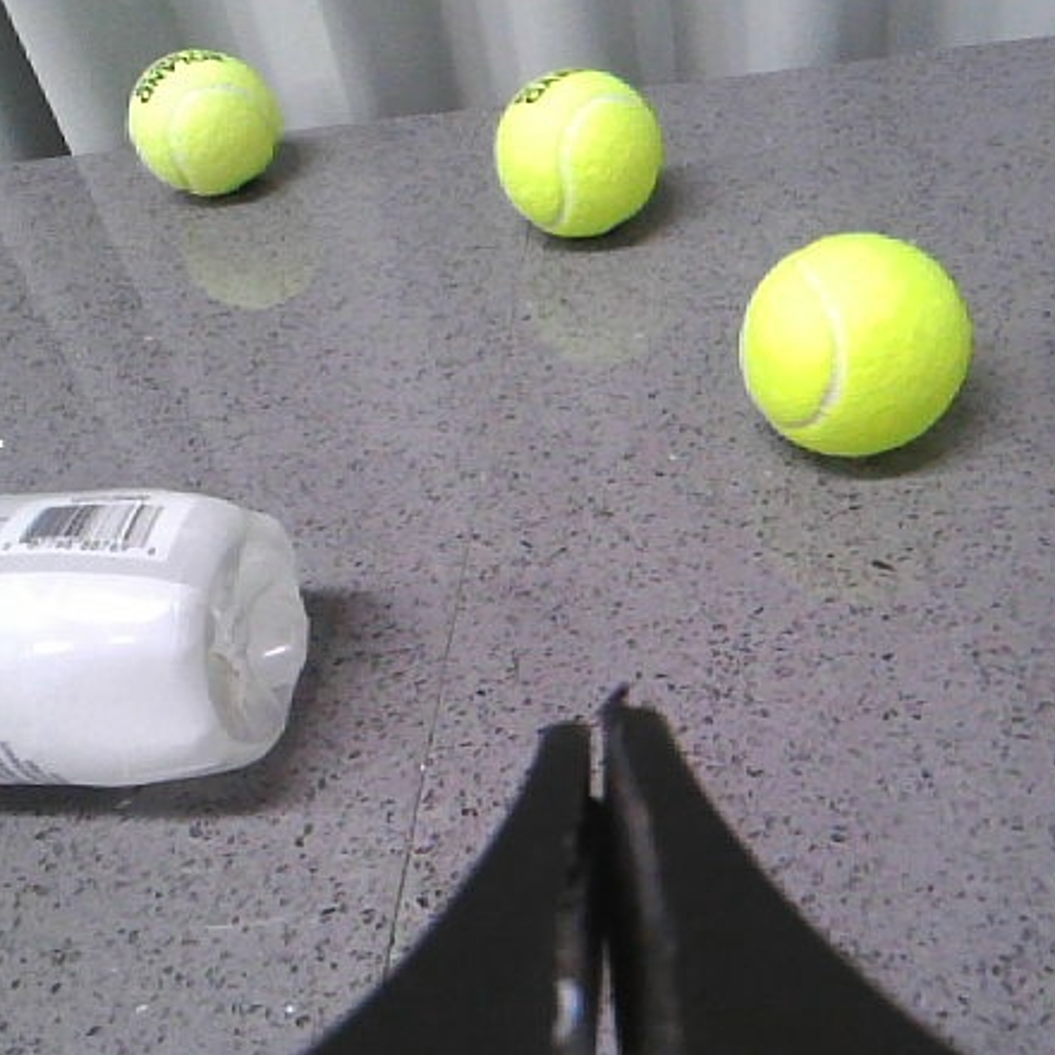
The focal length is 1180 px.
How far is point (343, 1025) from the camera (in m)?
0.07
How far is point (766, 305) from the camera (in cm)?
34.9
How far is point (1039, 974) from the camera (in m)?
0.24
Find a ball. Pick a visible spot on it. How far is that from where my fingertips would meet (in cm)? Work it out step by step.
Where the fingertips would meet: pixel (613, 805), depth ≈ 11.7 cm
Ball: pixel (860, 331), depth ≈ 33.0 cm
Ahead = object depth − fingertip depth = 33.0 − 11.7 = 21.3 cm
Right of the fingertips ≈ 7.4 cm
Down from the fingertips ≈ -7.4 cm
Total distance = √(ahead² + right² + down²) = √(21.3² + 7.4² + (-7.4)²) = 23.7 cm
